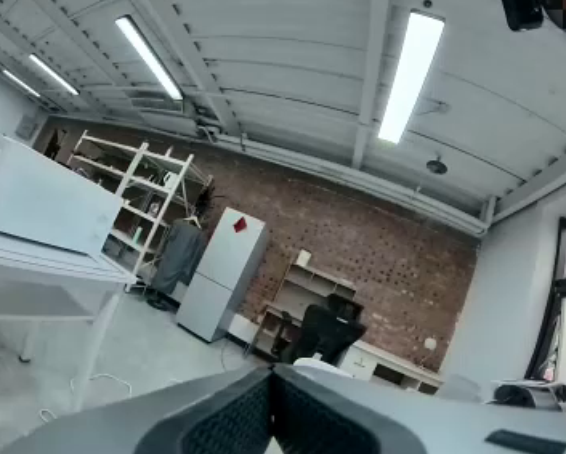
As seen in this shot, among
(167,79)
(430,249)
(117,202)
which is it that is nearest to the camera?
(117,202)

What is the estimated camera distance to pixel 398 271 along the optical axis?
281.7 centimetres

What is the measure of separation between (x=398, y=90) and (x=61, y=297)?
2.214 metres

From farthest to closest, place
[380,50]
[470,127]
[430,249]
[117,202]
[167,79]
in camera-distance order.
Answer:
1. [430,249]
2. [167,79]
3. [470,127]
4. [380,50]
5. [117,202]

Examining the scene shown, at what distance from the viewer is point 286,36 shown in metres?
1.834

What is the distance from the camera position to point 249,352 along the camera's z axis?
2509 millimetres

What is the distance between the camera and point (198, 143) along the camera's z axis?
3883 millimetres

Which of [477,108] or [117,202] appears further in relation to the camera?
[477,108]

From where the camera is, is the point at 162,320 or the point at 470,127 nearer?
the point at 470,127

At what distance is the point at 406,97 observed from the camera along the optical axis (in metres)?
1.536

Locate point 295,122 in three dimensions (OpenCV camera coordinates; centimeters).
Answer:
(17.1, -134.2, 302.2)

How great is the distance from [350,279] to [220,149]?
9.117 ft

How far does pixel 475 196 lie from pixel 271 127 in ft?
9.273

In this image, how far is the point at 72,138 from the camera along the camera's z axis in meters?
4.195

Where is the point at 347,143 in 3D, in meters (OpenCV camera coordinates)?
(0.814, -1.063, 2.991)

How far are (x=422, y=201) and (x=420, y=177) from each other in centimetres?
41.8

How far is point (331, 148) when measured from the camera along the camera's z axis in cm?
322.3

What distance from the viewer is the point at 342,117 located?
93.73 inches

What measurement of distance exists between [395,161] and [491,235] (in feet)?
5.078

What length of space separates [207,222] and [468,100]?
3.140m

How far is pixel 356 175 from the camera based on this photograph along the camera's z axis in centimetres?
277.1

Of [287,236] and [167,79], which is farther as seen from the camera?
[287,236]

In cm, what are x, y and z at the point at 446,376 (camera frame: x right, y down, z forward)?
(190.2, 165.9, 219.7)
